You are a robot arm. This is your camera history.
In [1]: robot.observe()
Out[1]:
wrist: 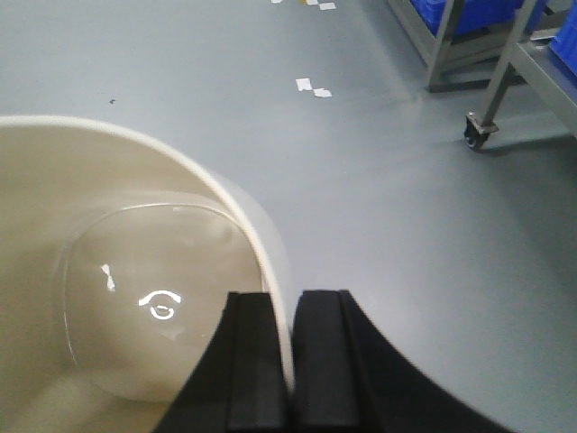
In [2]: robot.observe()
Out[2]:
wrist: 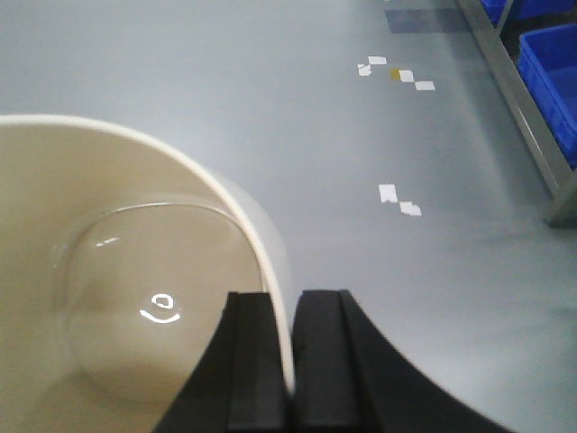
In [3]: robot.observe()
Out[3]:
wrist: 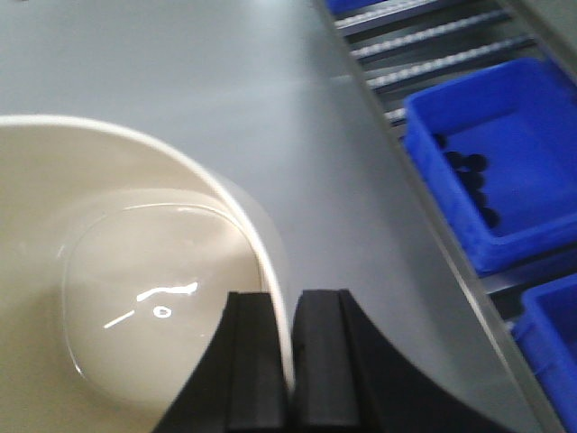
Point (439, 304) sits 1122 millimeters from the camera.
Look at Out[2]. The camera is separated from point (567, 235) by 1201 millimeters.
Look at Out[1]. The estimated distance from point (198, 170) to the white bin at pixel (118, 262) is 94 millimeters.
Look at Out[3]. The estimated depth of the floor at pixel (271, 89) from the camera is 1739 millimeters.
